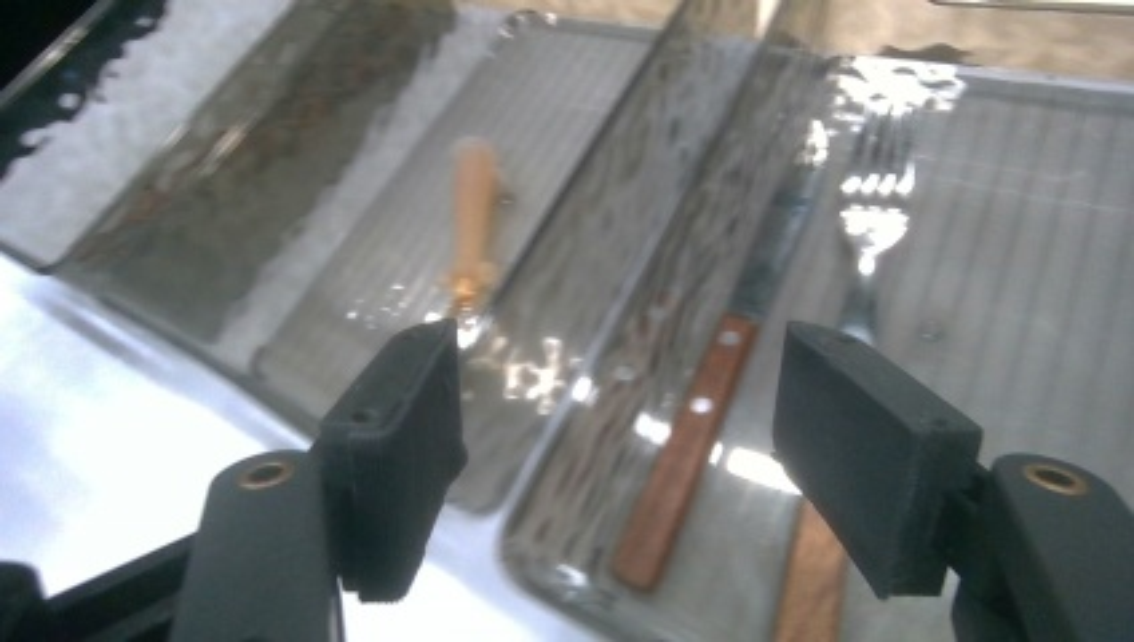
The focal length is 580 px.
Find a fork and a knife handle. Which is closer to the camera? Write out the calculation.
Fork: pixel (875, 188), depth ≈ 23.3 cm
Knife handle: pixel (643, 549), depth ≈ 18.3 cm
Depths: 18.3 < 23.3
Closer to the camera: knife handle
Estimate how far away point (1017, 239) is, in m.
0.21
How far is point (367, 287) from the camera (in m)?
0.28
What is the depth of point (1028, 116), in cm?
23.1
